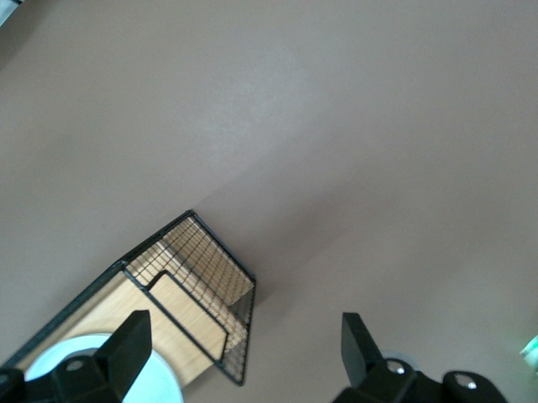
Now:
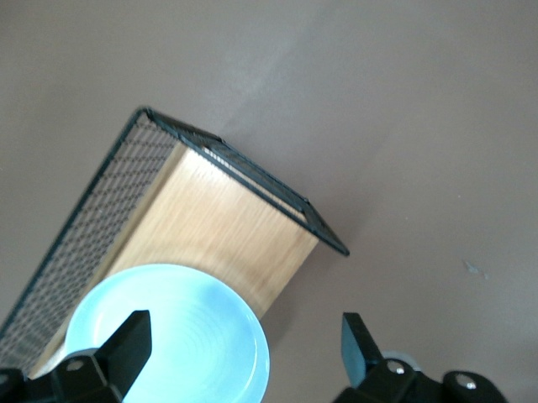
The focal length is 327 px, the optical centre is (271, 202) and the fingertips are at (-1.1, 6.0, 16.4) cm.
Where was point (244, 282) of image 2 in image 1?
[177, 357]
